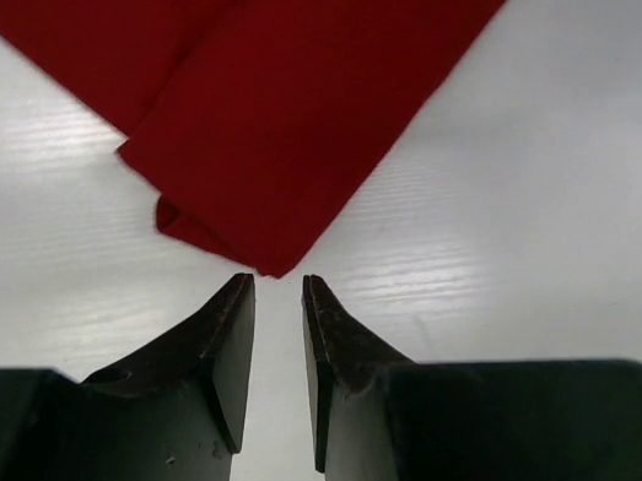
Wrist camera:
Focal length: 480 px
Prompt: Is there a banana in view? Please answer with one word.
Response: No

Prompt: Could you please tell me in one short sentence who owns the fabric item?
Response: I'm sorry, but the photo doesn't show who owns it, so I can't tell.

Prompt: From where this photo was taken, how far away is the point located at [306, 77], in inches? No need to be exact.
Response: 8 inches.

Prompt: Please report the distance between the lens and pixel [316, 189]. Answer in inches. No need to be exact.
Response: 9 inches.

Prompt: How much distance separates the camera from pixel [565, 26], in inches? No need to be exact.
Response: 9 inches.

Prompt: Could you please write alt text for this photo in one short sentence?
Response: A robot gripper's two dark jaws point toward a folded red cloth on a pale, shiny surface.

